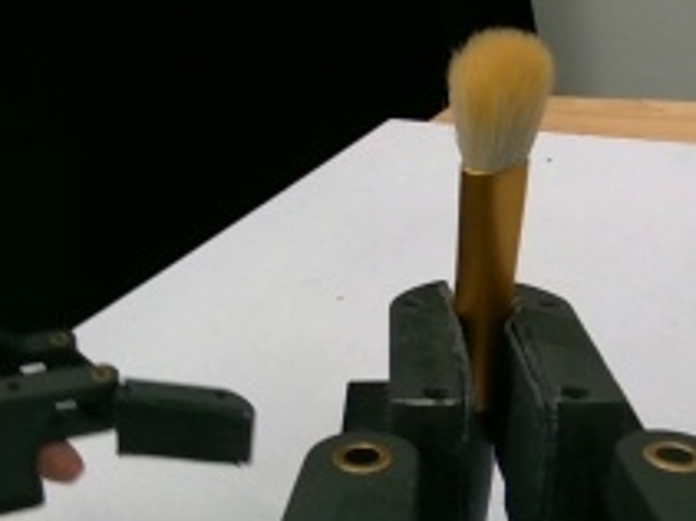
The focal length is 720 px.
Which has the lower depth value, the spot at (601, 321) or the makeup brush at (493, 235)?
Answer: Closer: the makeup brush at (493, 235)
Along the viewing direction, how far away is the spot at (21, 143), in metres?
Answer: The camera is 0.982 m from the spot at (21, 143).
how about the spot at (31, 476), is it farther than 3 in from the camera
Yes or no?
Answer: Yes
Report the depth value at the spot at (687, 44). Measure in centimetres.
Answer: Roughly 145.3 cm from the viewpoint.
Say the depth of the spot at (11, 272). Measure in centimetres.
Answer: The spot at (11, 272) sits about 100.2 cm away.
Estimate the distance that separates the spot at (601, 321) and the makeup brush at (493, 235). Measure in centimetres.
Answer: ~25.0 cm
